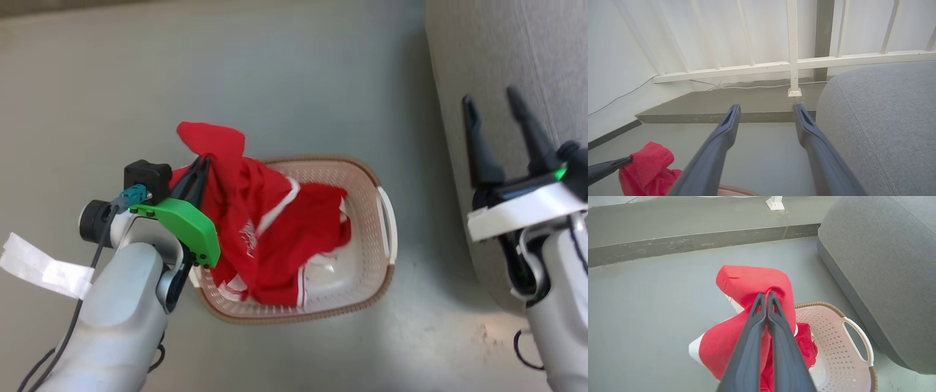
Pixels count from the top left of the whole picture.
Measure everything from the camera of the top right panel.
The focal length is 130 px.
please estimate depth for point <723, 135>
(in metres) Approximately 0.080 metres
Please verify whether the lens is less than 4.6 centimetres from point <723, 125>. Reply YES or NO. NO
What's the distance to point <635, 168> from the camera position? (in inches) Approximately 8.5 inches
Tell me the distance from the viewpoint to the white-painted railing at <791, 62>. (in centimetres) Approximately 62.7 centimetres
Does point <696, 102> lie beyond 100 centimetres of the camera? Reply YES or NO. NO
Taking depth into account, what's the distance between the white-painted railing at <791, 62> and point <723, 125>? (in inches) Approximately 23.4 inches
